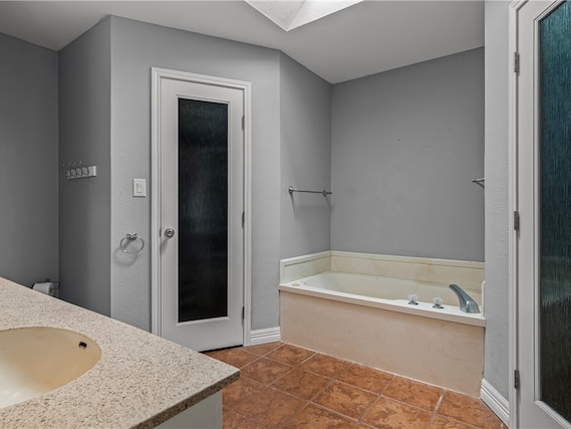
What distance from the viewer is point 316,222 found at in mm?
3432

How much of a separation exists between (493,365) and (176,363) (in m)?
1.87

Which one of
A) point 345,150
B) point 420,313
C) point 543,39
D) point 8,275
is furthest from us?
point 345,150

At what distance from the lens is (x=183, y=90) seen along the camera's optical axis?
259cm

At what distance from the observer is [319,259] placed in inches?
135

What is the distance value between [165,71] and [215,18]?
1.67ft

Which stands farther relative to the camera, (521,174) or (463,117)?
(463,117)

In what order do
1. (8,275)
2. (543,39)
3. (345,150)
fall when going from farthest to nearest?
(345,150), (8,275), (543,39)

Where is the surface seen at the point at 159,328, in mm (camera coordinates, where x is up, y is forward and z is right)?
(-811, 2531, -904)

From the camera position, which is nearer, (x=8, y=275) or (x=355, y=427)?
(x=355, y=427)

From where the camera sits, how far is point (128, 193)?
2.46 meters

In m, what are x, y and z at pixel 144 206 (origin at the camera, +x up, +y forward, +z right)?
(0.06, 2.50, -1.00)

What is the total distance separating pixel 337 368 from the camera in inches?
94.6

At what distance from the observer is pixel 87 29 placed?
8.57 feet

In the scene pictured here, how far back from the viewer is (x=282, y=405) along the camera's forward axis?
1942mm

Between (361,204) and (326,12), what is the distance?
5.76ft

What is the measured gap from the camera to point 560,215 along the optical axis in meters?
1.38

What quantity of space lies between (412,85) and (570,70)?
1.92m

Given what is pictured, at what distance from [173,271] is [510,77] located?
2.37 m

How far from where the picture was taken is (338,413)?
6.10 ft

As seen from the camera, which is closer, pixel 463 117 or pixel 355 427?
pixel 355 427

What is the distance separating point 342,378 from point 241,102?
83.4 inches

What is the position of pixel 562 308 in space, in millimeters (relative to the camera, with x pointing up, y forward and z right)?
(-373, 1371, 1097)
